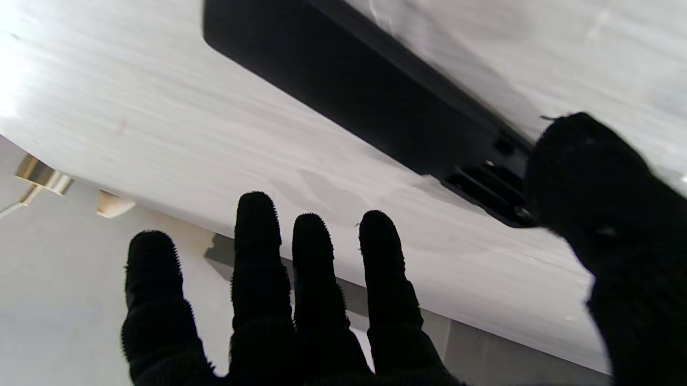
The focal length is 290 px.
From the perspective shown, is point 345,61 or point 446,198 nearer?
point 345,61

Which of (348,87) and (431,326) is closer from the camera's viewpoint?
(348,87)

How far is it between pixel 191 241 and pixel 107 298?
0.128 meters

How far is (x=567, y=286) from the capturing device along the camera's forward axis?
21.4 cm

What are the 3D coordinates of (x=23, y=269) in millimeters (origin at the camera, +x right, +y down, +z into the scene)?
(-430, 103, 391)

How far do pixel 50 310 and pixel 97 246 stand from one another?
0.094 m

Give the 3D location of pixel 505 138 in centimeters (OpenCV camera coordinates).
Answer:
(6.1, -2.0, 10.6)

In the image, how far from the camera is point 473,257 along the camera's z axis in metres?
0.223

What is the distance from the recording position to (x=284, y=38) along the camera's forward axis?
10.0 centimetres

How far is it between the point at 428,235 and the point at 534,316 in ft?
0.644

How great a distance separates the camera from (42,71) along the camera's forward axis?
0.589 feet

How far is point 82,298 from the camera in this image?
394 mm

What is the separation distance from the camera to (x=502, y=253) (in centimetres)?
20.1

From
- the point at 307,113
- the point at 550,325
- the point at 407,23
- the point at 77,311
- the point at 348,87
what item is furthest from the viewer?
the point at 77,311

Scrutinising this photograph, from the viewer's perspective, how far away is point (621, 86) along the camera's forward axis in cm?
8.2

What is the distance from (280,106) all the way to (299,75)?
0.028 metres

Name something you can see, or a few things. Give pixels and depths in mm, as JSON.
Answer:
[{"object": "black remote control", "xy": [364, 90], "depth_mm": 109}]

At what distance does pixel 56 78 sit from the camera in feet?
0.597
